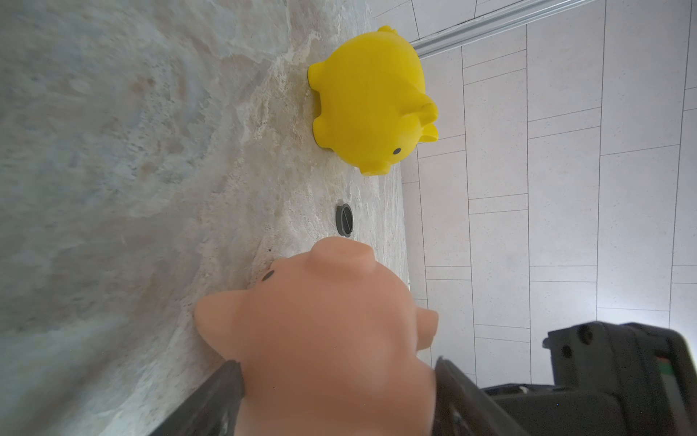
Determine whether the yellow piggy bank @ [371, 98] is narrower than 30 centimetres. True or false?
true
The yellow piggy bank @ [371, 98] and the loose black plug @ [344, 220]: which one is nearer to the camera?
Going with the yellow piggy bank.
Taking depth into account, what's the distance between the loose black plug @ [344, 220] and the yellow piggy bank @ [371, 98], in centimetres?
They're about 12.4 centimetres apart.
